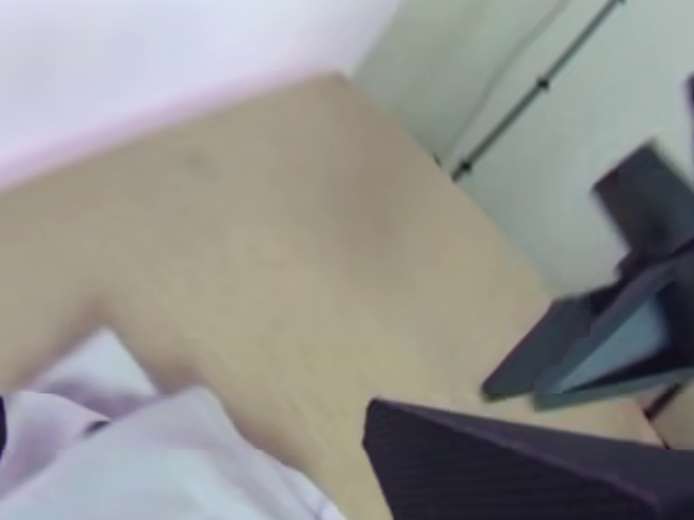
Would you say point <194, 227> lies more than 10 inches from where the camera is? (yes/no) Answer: yes
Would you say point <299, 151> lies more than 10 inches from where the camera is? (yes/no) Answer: yes
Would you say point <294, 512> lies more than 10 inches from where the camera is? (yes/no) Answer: yes
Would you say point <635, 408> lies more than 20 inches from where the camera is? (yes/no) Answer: yes
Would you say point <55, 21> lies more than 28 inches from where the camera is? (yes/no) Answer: no
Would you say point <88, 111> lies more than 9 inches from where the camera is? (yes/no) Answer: yes
